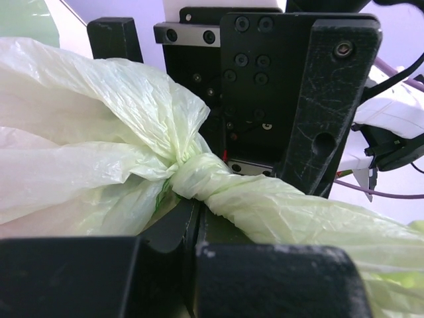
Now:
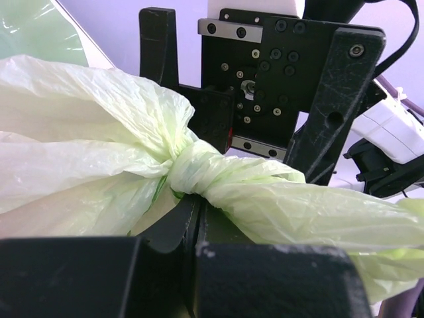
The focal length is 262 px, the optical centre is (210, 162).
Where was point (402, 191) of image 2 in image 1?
[411, 163]
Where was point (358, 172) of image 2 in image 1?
[367, 146]
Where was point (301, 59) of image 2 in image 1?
moved
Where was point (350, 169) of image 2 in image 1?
[358, 141]
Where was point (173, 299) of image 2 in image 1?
on the gripper
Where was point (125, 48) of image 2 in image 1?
[105, 11]
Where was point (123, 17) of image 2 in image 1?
out of view
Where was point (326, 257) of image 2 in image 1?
on the gripper
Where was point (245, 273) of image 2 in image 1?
on the gripper
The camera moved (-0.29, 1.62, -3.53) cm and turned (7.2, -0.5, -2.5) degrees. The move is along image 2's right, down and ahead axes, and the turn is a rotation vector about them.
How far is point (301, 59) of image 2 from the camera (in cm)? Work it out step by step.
In image 1: it moved, so can't triangulate
Depth by eye ≈ 14.7 cm
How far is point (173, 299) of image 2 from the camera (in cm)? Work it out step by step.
In image 1: it moves with the camera, so can't triangulate
Depth by eye ≈ 6.0 cm
